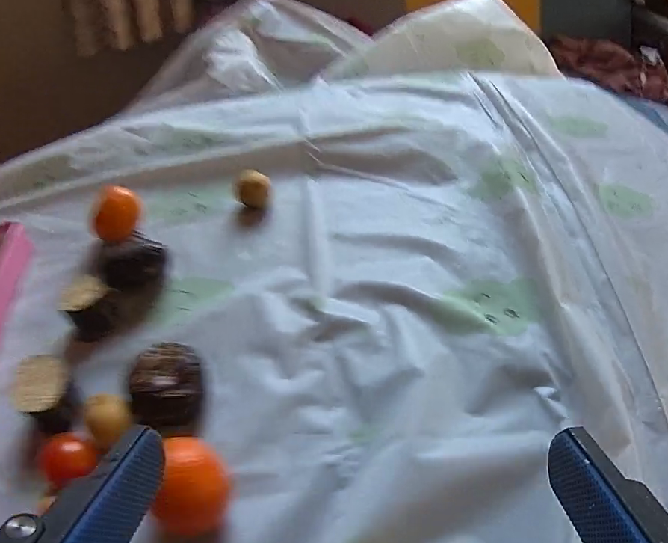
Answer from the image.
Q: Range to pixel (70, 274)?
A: Roughly 0.288 meters.
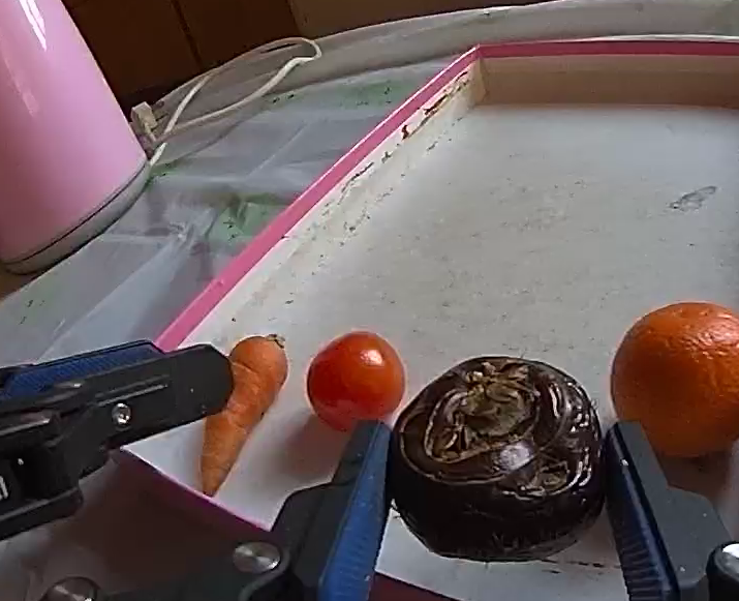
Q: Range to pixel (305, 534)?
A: Roughly 0.087 meters.
